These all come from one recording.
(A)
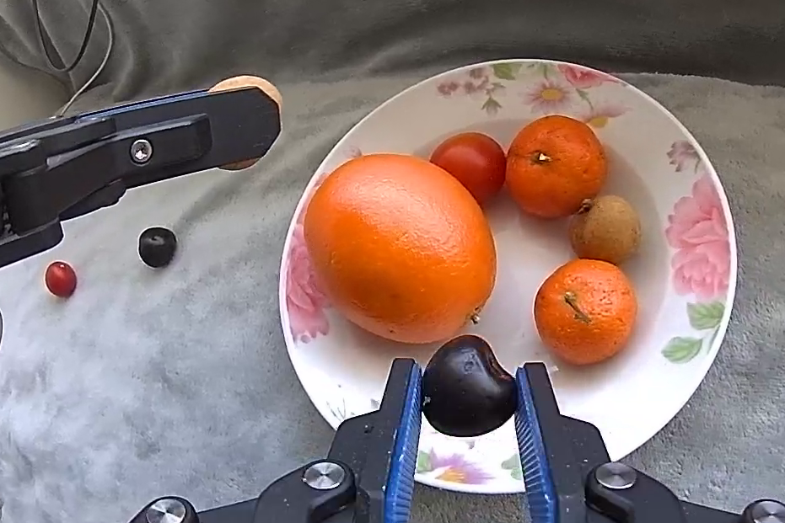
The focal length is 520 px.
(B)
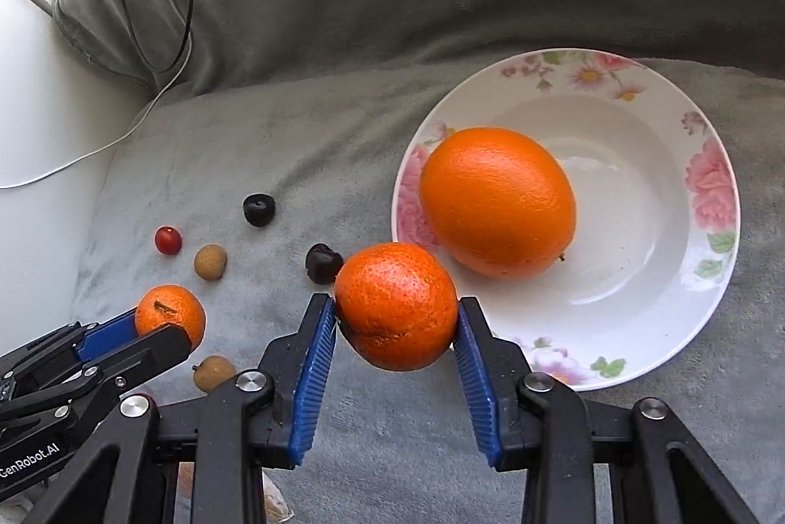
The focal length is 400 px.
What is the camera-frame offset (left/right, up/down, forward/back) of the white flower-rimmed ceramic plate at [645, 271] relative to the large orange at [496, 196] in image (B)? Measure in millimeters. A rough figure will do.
Right by 84 millimeters, down by 36 millimeters, forward by 8 millimeters.

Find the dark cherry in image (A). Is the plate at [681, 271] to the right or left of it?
Right.

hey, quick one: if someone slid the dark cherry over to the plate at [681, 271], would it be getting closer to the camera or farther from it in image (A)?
Farther.

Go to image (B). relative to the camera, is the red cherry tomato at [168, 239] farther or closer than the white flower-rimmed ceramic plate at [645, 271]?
Farther.

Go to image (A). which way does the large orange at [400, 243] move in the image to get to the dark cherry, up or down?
Down.

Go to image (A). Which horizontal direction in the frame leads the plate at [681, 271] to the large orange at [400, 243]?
Left.

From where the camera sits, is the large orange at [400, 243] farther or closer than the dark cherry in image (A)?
Farther.

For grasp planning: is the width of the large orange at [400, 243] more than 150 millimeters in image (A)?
No.

